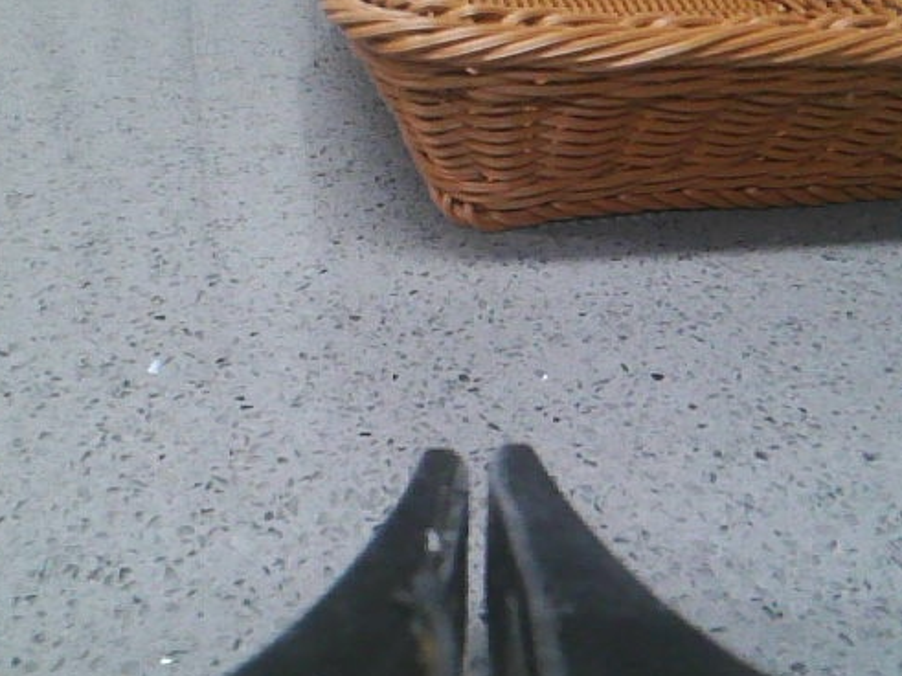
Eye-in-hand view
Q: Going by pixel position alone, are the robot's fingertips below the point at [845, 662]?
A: no
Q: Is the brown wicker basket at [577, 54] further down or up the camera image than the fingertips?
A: up
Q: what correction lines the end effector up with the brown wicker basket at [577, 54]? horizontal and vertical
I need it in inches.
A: 1.0 to the right, 2.0 up
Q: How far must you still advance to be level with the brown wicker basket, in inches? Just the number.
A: 4.3
